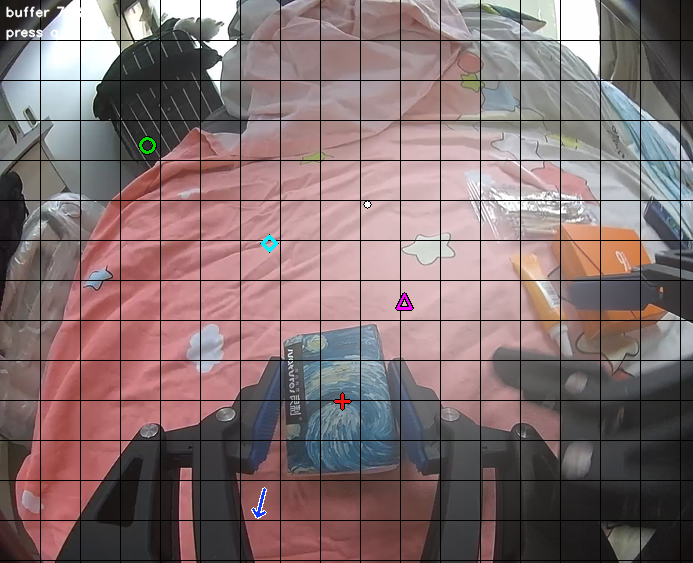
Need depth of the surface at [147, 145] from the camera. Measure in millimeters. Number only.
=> 490
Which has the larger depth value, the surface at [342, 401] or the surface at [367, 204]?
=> surface at [367, 204]
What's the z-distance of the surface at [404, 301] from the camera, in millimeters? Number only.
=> 141
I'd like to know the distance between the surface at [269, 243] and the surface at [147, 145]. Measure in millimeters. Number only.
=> 654
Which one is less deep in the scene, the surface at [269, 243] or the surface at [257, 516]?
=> surface at [257, 516]
